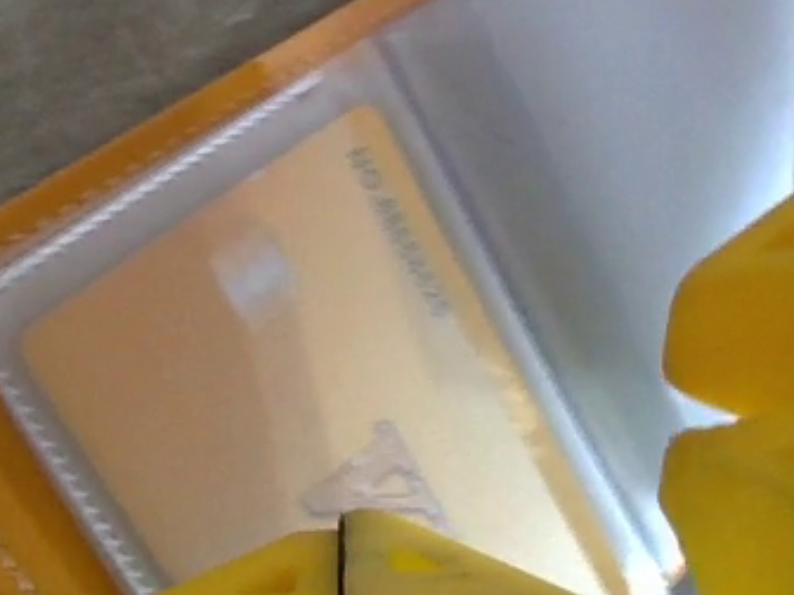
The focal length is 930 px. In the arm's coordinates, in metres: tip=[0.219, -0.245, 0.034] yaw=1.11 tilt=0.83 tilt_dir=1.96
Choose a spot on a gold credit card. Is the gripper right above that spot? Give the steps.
Gold credit card: pixel (296, 362)
Where the gripper would land: (247, 529)
Error right in the image ~ 0.001 m
Error up in the image ~ 0.021 m
Image right, in the arm's axes = (cos(yaw), sin(yaw)) = (cos(1.11), sin(1.11)) = (0.445, 0.896)
Image up, in the arm's axes = (-sin(yaw), cos(yaw)) = (-0.896, 0.445)
Move = error right * image right + error up * image up = 0.001 * (0.445, 0.896) + 0.021 * (-0.896, 0.445) = (-0.018, 0.010) m
Goal = tip + move = (0.219, -0.245) + (-0.018, 0.010) = (0.201, -0.235) m
Length of the move = sqrt((-0.018)**2 + 0.010**2) = 0.021 m
Lined up (within 0.02 m)? 0.021 >= 0.02, so no
